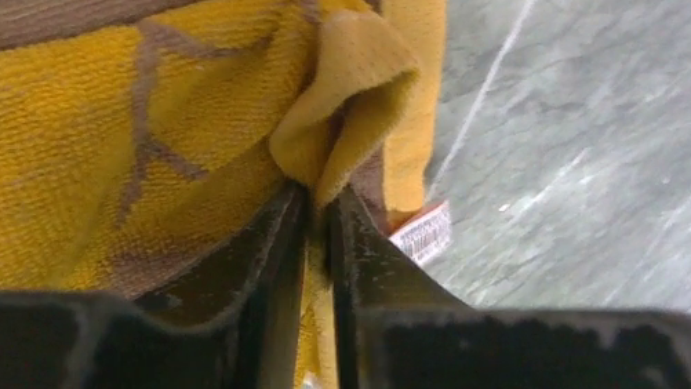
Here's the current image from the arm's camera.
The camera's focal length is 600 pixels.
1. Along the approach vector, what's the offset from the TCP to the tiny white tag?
Along the tool axis, the tiny white tag sits beyond the tool tip by 1.1 cm.
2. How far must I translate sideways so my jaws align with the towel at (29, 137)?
The side offset from the fingertips to the towel works out to 4.7 cm to the left.
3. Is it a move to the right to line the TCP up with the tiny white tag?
yes
